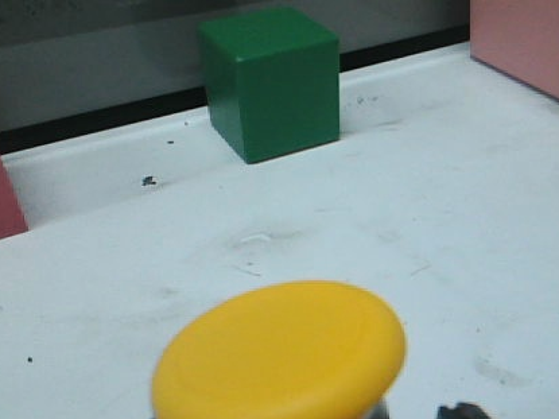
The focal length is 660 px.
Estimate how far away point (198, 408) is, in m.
0.087
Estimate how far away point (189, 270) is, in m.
0.243
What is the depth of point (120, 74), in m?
0.321
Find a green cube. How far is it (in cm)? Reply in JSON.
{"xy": [271, 61], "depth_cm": 27.6}
